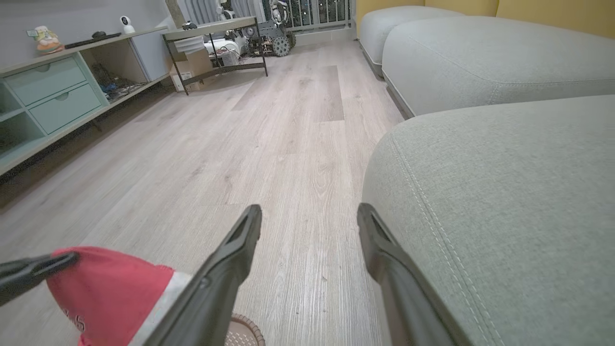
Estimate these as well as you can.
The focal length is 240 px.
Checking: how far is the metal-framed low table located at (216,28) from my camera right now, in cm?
~190.9cm.
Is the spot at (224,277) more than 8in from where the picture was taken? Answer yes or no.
No.
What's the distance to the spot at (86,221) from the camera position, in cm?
~88.3cm.
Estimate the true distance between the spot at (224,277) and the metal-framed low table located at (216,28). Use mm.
~2292mm.
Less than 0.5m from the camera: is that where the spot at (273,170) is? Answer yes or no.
No.
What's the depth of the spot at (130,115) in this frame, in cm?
~187.2cm.
